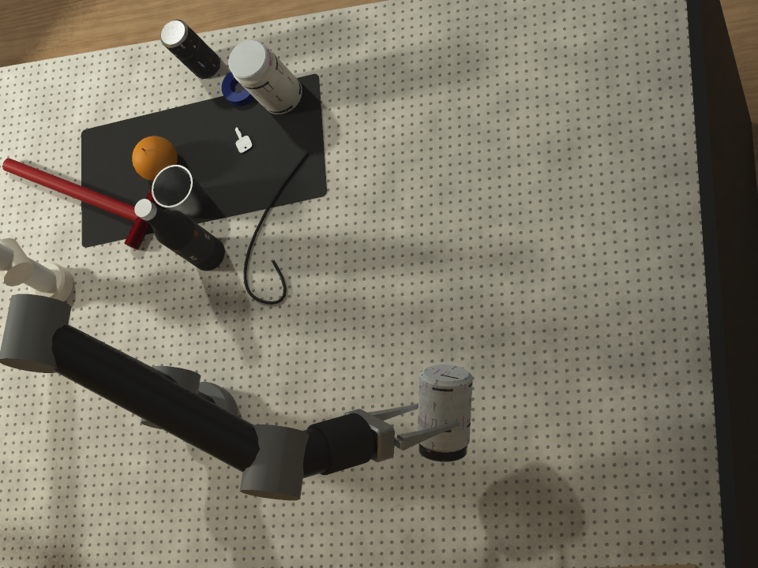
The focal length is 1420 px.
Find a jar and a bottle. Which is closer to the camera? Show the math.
Jar: pixel (445, 409), depth ≈ 201.2 cm
Bottle: pixel (182, 235), depth ≈ 228.3 cm
Depths: 201.2 < 228.3
Closer to the camera: jar
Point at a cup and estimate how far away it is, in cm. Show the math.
Position in the image: (179, 192)
Opposite edges: (159, 173), (200, 214)
Apparent size = √((200 - 159)² + (214 - 173)²) = 58 px
Actual size ≈ 10.0 cm
Distance from the camera = focal length × actual size / apparent size = 1420 × 10.0 / 58 = 244.8 cm
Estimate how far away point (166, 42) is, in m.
2.416
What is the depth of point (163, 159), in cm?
244.1
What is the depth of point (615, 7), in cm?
229.9
